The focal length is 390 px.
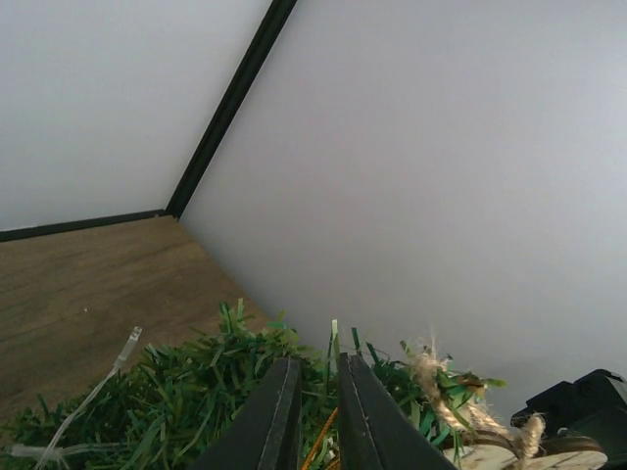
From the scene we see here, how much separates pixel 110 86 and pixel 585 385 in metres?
0.689

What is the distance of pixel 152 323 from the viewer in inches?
25.20

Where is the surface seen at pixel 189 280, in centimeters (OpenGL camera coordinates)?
(-25.6, -8.4, -76.8)

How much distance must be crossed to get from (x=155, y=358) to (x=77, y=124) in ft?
1.714

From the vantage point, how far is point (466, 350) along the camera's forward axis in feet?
2.284

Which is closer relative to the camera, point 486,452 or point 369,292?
point 486,452

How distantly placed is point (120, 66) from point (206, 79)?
0.184 m

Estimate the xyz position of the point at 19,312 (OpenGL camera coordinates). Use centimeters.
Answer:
(-41.5, -10.3, -52.7)

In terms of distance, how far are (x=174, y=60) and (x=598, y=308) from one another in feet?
2.632

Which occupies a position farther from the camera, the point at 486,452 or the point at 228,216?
the point at 228,216

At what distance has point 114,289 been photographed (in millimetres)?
647

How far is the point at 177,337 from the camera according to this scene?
2.125ft

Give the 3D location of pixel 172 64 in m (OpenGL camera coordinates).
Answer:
(-0.248, 0.300, -0.654)

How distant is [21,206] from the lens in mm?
625

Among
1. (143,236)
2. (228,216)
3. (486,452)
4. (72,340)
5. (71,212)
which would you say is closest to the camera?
(486,452)

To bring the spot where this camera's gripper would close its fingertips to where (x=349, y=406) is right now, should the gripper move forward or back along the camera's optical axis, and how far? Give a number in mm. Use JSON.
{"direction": "back", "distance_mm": 27}

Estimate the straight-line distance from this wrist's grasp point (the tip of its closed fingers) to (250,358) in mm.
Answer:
42

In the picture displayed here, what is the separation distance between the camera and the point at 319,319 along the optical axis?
0.826 meters

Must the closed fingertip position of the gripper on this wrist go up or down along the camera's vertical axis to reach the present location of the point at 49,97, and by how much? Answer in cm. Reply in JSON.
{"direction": "up", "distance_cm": 23.4}

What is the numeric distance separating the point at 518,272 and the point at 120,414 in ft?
2.034

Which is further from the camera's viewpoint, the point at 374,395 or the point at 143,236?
the point at 143,236

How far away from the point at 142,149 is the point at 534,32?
702 mm

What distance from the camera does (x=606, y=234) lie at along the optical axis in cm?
57.1

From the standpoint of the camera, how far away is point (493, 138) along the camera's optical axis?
0.619m

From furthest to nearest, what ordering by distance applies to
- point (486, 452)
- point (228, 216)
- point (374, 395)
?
1. point (228, 216)
2. point (486, 452)
3. point (374, 395)

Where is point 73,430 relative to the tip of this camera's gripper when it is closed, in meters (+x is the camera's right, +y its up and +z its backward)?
(-0.116, -0.056, -0.084)

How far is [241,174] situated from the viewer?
0.856 metres
